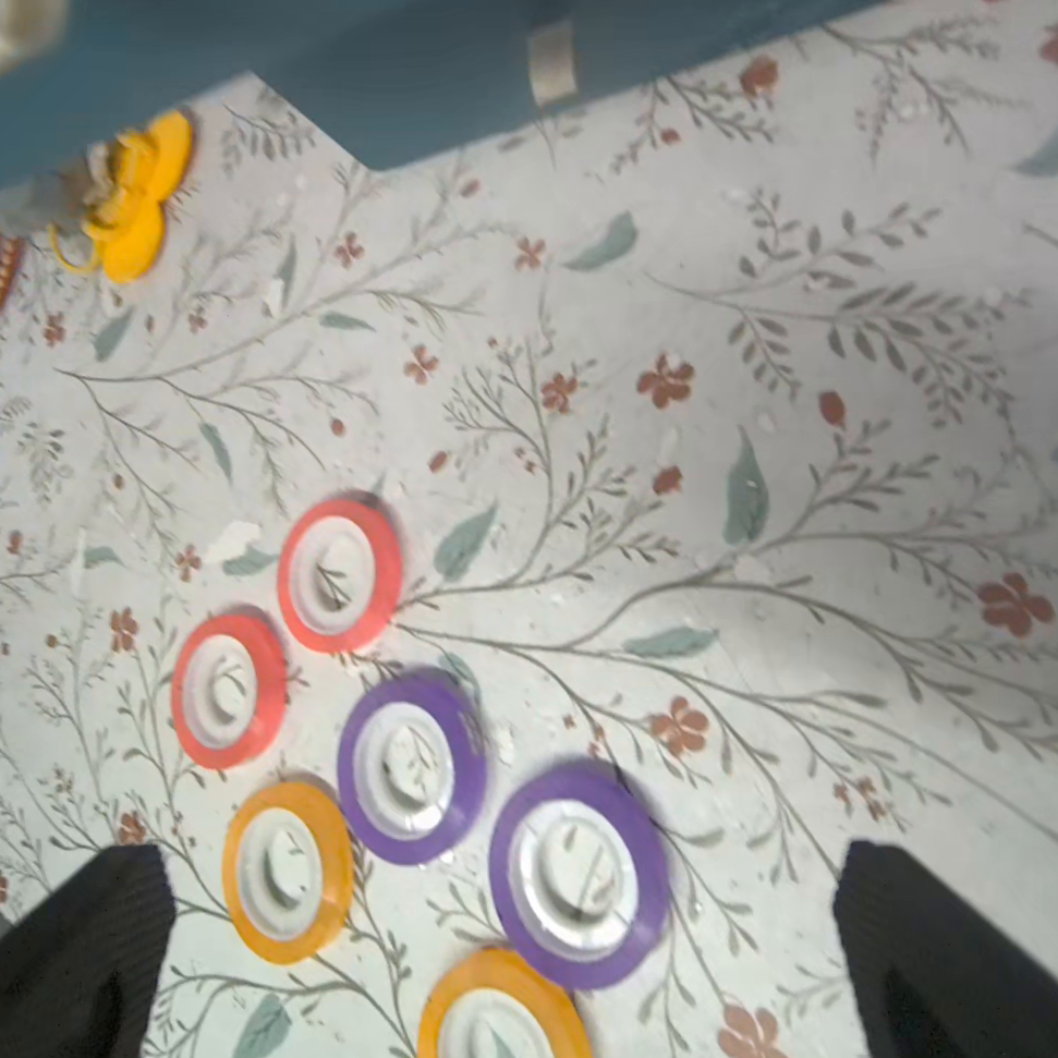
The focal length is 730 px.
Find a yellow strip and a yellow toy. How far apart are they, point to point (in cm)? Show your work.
Yellow strip: pixel (303, 799), depth ≈ 26.4 cm
Yellow toy: pixel (150, 158), depth ≈ 36.6 cm
Offset in the image plane ≈ 27.7 cm
Depth offset = 36.6 − 26.4 = 10.2 cm
Total distance = √(offset in the image plane² + depth offset²) = √(27.7² + 10.2²) = 29.5 cm
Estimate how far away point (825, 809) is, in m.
0.192
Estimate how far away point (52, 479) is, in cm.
37.1
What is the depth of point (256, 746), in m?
0.278
